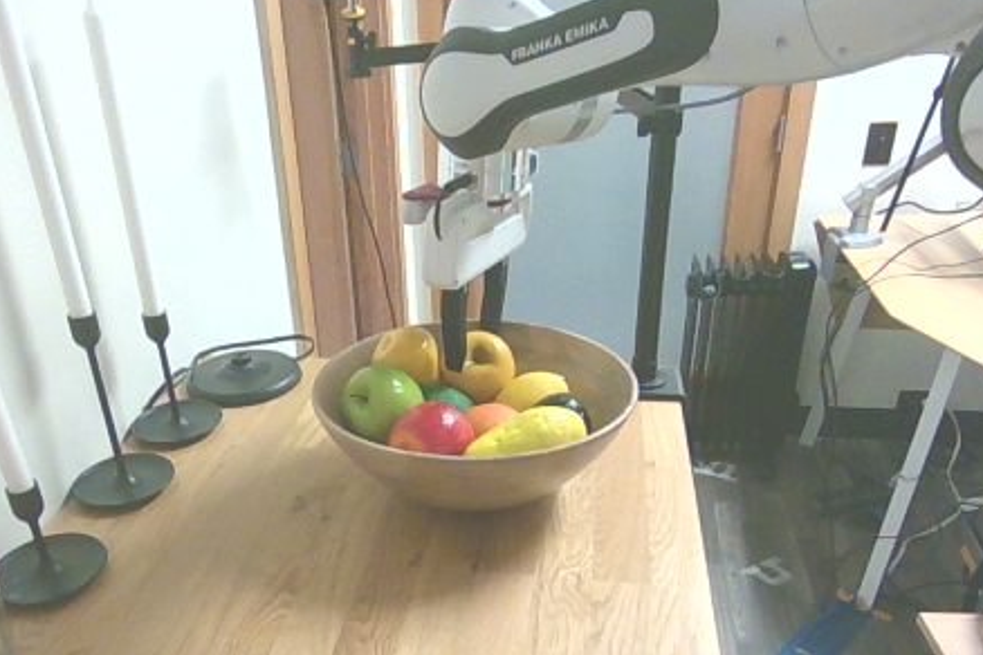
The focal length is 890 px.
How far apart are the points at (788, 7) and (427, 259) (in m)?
0.36
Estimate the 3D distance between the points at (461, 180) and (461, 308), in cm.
12.1
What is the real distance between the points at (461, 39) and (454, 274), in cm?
20.6
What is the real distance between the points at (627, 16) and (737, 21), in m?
0.07
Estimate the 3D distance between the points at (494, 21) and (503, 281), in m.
0.27
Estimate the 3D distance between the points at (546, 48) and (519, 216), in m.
0.31
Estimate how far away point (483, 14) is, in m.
0.76
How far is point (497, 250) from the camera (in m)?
0.89
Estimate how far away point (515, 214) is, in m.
0.92
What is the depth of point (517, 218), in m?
0.93
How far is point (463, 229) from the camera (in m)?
0.81
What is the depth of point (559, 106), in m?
0.64
